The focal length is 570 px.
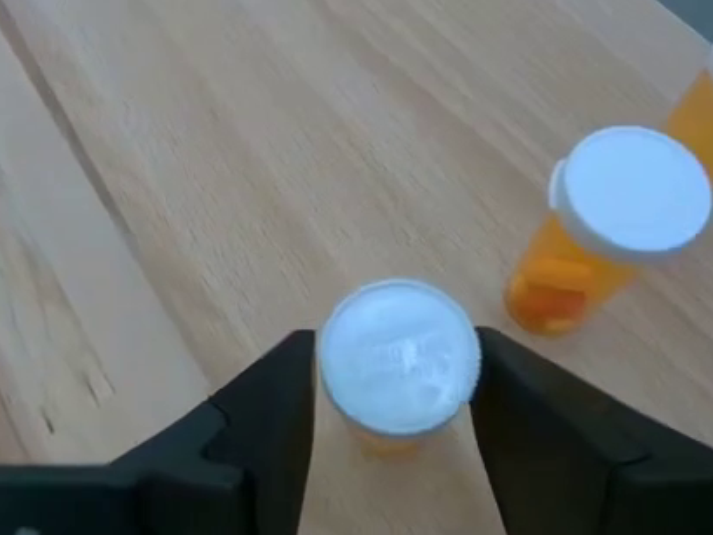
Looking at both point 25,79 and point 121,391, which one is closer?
point 121,391

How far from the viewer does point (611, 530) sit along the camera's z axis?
6.0cm

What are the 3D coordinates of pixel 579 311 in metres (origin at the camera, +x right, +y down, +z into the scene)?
(0.054, 0.010, 0.137)

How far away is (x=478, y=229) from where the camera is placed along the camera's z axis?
0.551 ft

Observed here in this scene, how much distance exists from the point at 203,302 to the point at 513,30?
0.141 m

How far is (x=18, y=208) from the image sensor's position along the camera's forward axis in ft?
1.126

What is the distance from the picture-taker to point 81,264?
0.328 metres

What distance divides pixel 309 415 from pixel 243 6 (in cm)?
16.9

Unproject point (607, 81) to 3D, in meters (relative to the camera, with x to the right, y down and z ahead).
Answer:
(0.083, -0.062, 0.187)

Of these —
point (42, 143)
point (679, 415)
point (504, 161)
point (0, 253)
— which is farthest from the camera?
point (42, 143)

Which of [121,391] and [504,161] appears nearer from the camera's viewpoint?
[504,161]

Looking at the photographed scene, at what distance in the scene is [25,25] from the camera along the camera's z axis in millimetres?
204

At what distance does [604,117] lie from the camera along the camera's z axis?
18.2 cm

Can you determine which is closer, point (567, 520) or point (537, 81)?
point (567, 520)

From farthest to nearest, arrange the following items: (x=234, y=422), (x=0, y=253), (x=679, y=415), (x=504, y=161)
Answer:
(x=0, y=253)
(x=504, y=161)
(x=679, y=415)
(x=234, y=422)

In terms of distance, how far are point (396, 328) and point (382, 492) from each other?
0.216 ft

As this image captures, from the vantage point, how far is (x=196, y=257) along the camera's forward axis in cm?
16.7

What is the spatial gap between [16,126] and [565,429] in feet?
1.340

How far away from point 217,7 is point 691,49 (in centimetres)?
16.7

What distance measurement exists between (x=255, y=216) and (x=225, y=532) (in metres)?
0.128

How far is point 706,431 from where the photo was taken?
5.70 inches

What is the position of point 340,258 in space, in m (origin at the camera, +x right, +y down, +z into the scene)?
(-0.005, -0.003, 0.165)

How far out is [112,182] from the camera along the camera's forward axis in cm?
17.8
